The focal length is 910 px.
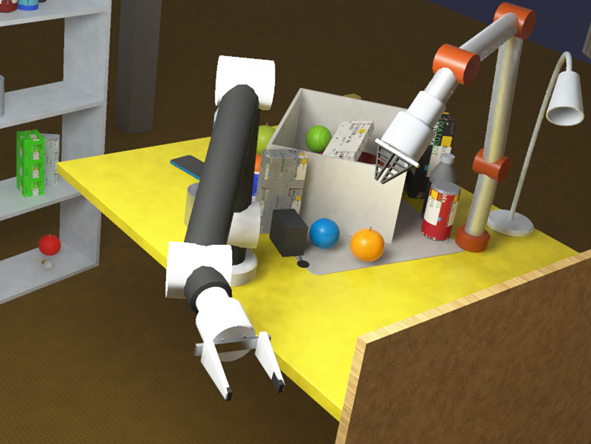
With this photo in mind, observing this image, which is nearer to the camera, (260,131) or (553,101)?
(553,101)

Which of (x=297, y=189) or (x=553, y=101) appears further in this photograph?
(x=297, y=189)

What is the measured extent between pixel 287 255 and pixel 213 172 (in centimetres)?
38.8

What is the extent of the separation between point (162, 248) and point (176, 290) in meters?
0.410

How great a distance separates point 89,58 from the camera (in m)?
2.907

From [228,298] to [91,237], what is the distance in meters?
1.903

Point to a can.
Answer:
(440, 210)

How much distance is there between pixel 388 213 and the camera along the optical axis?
195.3 centimetres

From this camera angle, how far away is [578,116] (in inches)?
68.96

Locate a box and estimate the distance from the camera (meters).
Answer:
(288,232), 1.839 meters

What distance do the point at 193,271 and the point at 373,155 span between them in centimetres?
93.7

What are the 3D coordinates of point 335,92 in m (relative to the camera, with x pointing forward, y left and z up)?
(5.217, -0.231, 0.743)

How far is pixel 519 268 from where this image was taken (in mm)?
1969

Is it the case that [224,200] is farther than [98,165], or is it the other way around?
[98,165]

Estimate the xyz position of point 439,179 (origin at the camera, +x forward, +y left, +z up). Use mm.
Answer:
(2051, -325, 96)

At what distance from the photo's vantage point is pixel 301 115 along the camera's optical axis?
2.311 meters

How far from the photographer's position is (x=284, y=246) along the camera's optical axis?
185.2cm

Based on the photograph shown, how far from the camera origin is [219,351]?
1.336 metres

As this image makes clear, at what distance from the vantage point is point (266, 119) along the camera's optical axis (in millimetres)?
4685
